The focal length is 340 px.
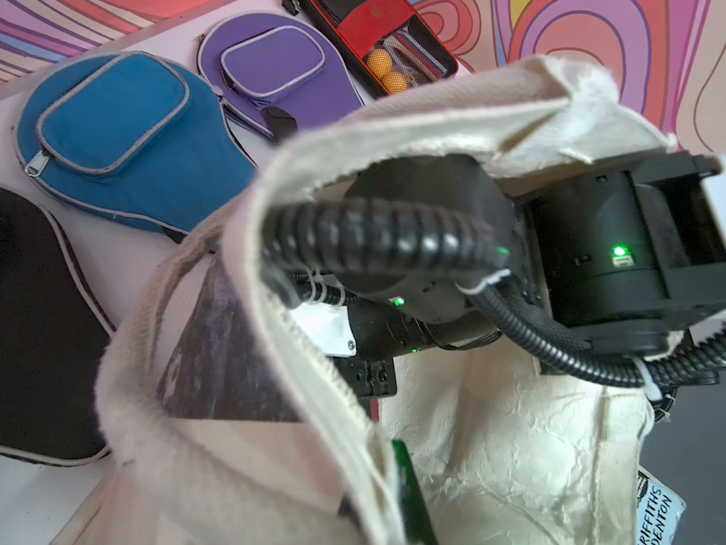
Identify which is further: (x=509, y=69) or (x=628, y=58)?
(x=628, y=58)

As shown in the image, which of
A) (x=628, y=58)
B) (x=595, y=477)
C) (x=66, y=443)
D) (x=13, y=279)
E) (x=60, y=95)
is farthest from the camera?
(x=628, y=58)

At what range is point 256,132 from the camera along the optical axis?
0.45 metres

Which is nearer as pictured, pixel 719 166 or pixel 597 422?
pixel 719 166

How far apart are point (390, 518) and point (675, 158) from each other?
16.7 centimetres

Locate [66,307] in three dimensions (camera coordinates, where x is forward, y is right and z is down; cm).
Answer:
(30.5, -25.8, 2.8)

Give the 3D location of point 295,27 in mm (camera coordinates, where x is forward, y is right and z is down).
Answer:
(504, -99, -340)

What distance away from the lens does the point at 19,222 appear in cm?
31.9

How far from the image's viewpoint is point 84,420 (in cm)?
28.4

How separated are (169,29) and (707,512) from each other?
0.97 m

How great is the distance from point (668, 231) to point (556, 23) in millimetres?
581

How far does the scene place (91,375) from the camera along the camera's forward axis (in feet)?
0.96

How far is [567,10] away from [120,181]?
0.67 meters

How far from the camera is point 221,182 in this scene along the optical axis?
38.6 centimetres

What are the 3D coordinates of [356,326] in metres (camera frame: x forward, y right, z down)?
(0.227, -0.004, 0.034)

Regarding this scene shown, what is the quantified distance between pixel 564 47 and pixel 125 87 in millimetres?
640

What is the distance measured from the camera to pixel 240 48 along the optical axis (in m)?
0.47

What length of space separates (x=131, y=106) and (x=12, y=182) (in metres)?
0.14

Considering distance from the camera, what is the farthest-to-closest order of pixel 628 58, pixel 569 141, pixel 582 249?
pixel 628 58, pixel 582 249, pixel 569 141

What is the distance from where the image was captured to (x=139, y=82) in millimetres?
381

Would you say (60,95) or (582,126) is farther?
(60,95)

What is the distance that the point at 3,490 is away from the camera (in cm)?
28.3

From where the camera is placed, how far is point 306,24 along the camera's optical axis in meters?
0.52
